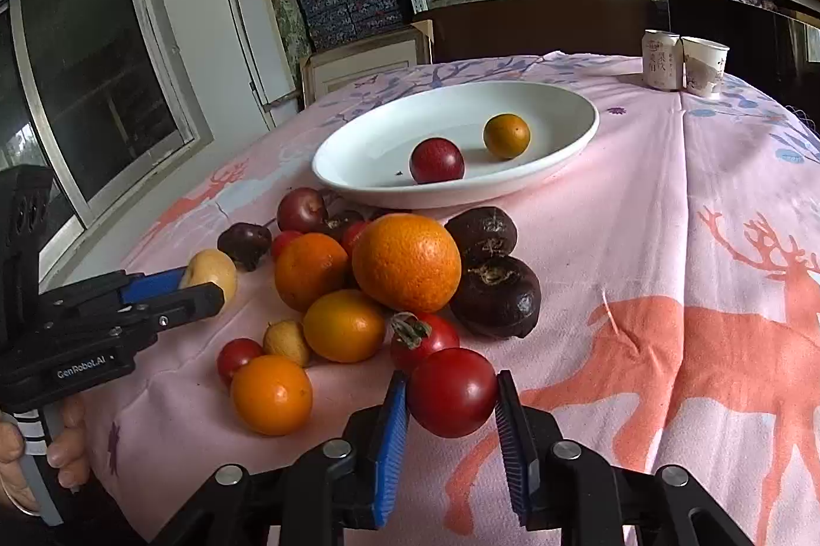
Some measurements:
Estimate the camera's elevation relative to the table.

The lens's height over the table is 13 cm.

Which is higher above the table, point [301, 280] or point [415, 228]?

Of point [301, 280] and point [415, 228], point [415, 228] is higher.

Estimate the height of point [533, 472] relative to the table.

Measured up from the table, point [533, 472] is at 5 cm.

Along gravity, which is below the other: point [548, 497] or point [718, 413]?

Of point [548, 497] and point [718, 413], point [718, 413] is lower.

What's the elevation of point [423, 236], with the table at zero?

Point [423, 236] is 5 cm above the table.

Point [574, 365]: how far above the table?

Relative to the table, the height of point [574, 365] is 0 cm.

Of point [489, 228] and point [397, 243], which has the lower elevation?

Of point [489, 228] and point [397, 243], point [489, 228] is lower.

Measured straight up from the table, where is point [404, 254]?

Point [404, 254] is 5 cm above the table.

